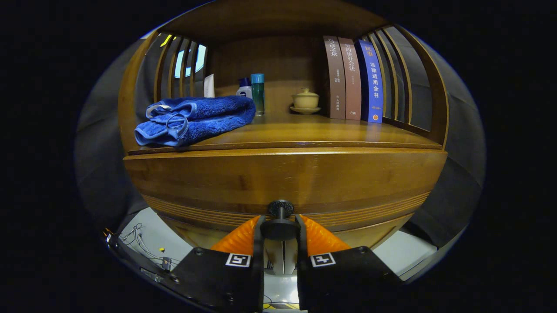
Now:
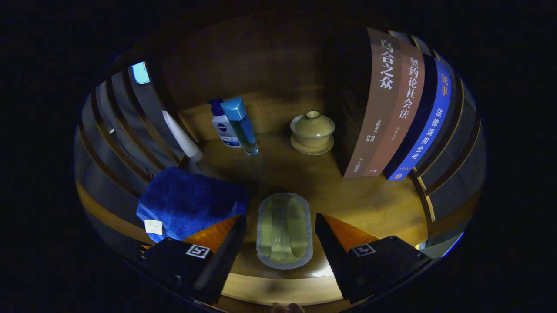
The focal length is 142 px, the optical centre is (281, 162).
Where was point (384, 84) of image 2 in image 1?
[333, 54]
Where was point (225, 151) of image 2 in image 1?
hidden
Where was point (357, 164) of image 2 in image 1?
[336, 101]
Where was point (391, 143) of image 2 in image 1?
[354, 86]
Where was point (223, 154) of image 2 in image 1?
hidden
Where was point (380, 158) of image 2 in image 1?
[352, 98]
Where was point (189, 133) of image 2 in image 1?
hidden
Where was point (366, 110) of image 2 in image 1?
[329, 66]
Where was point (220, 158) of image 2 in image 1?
hidden
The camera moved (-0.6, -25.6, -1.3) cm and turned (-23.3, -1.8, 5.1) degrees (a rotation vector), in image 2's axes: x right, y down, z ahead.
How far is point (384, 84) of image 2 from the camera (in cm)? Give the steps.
Same point in image 1: (333, 54)
Lens distortion: too large to triangulate
Depth by eye: about 9.0 cm
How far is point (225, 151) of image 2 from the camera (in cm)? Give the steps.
Same point in image 1: hidden, so can't triangulate
Depth by eye: about 31.9 cm
